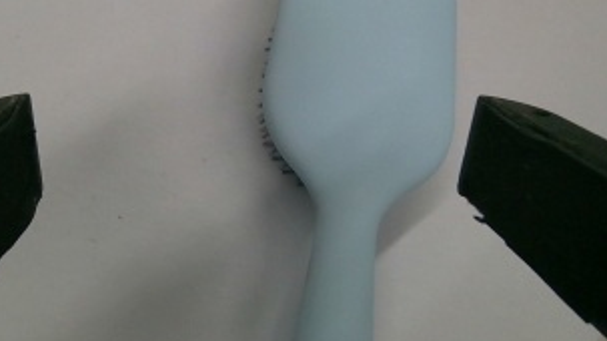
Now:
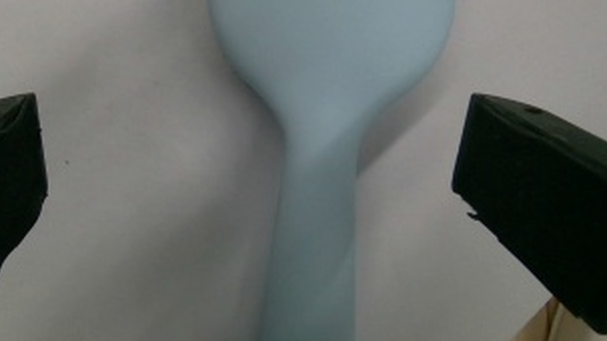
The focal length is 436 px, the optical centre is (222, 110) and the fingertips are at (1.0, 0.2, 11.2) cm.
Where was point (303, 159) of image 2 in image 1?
[333, 229]
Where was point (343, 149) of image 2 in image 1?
[368, 224]
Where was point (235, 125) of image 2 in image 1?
[270, 205]
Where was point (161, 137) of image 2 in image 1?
[204, 206]
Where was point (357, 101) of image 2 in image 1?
[379, 186]
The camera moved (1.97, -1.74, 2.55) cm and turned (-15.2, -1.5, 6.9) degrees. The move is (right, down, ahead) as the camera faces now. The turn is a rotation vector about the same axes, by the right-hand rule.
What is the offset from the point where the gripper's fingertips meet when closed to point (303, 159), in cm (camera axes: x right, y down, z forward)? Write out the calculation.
Same point in image 1: (333, 229)
Lens distortion: small
With the camera's turn undone = (333, 229) rotated by (15.2, 1.5, -6.9) degrees = (348, 97)
Parallax in y = 97 - 159 = -62 px
Pixels from centre = 97 - 110 = -13 px
Depth = (focal length · move down - pixels from centre · move ahead) / parallax = (436 · (-1.74) - (-13) · 2.55) / (-62) = (-758.64 - (-33.15)) / (-62) = -725.49 / (-62) = 11.7 cm
Right of the camera = (x - centre x) · depth / focal length = (303 - 222) · 11.7 / 436 = 2.2 cm
Down from the camera = (y - centre y) · depth / focal length = (159 - 110) · 11.7 / 436 = 1.3 cm
Offset = (right, down, depth) - fingertips = (2.2, 1.3, 11.7) - (1.0, 0.2, 11.2) = (1.2, 1.1, 0.5) cm
Between the fingers? maybe
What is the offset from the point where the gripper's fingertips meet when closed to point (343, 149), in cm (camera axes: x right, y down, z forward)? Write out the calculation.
Same point in image 1: (368, 224)
Lens distortion: small
With the camera's turn undone = (368, 224) rotated by (15.2, 1.5, -6.9) degrees = (382, 88)
Parallax in y = 88 - 149 = -61 px
Pixels from centre = 88 - 110 = -22 px
Depth = (focal length · move down - pixels from centre · move ahead) / parallax = (436 · (-1.74) - (-22) · 2.55) / (-61) = (-758.64 - (-56.1)) / (-61) = -702.54 / (-61) = 11.5 cm
Right of the camera = (x - centre x) · depth / focal length = (343 - 222) · 11.5 / 436 = 3.2 cm
Down from the camera = (y - centre y) · depth / focal length = (149 - 110) · 11.5 / 436 = 1.0 cm
Offset = (right, down, depth) - fingertips = (3.2, 1.0, 11.5) - (1.0, 0.2, 11.2) = (2.2, 0.8, 0.3) cm
Between the fingers? maybe
